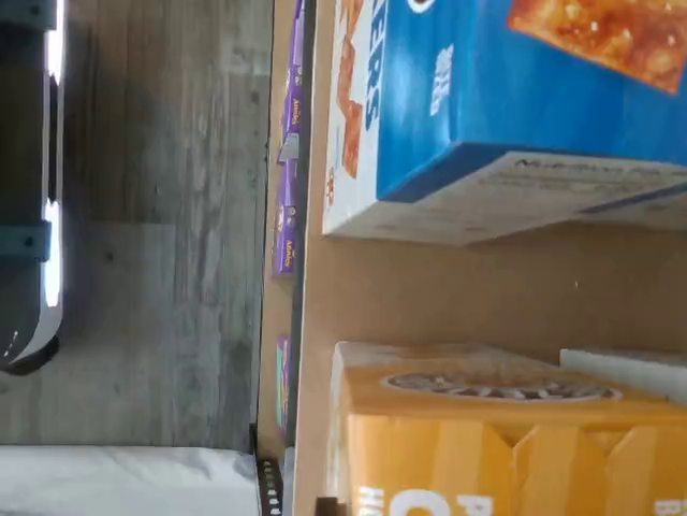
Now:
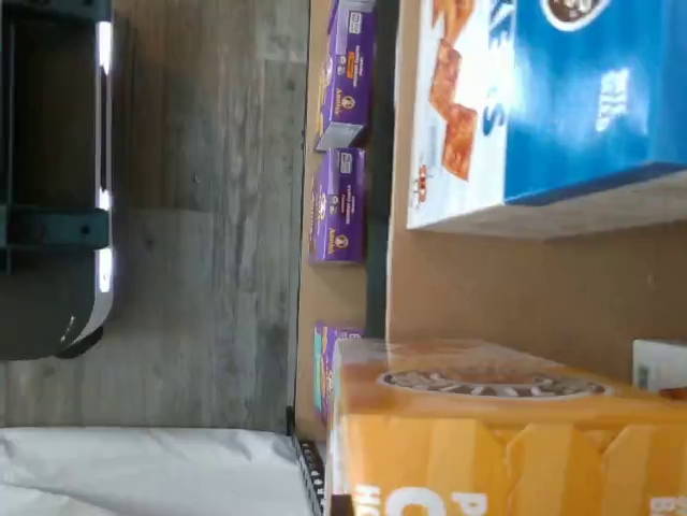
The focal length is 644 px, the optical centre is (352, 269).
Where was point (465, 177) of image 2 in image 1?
[354, 176]
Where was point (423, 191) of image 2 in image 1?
[331, 194]
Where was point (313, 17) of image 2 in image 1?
[277, 30]
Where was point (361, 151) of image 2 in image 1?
hidden
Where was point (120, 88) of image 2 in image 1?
[81, 99]
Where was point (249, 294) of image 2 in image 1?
[212, 308]
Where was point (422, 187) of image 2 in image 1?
[331, 190]
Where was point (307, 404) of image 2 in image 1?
[270, 421]
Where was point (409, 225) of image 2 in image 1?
[324, 230]
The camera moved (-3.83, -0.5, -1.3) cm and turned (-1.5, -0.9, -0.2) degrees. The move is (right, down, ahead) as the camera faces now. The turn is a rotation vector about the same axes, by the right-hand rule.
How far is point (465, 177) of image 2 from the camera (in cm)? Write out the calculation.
In image 1: (354, 176)
Lens distortion: small
Corrected for the turn = (354, 176) rotated by (1.5, 0.9, 0.2) degrees = (365, 159)
Parallax in x = 365 − 465 = -100 px
Pixels from centre = 365 − 352 = 13 px
Depth = (focal length × move right − pixels from centre × move ahead) ÷ parallax = (644 × (-3.83) − 13 × (-1.3)) ÷ (-100) = (-2466.52 − (-16.9)) ÷ (-100) = -2449.62 ÷ (-100) = 24.5 cm
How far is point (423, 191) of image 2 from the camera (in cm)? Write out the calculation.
In image 1: (331, 194)
Lens distortion: small
Corrected for the turn = (331, 194) rotated by (1.5, 0.9, 0.2) degrees = (341, 177)
Parallax in x = 341 − 423 = -82 px
Pixels from centre = 341 − 352 = -11 px
Depth = (focal length × move right − pixels from centre × move ahead) ÷ parallax = (644 × (-3.83) − (-11) × (-1.3)) ÷ (-82) = (-2466.52 − 14.3) ÷ (-82) = -2480.82 ÷ (-82) = 30.3 cm
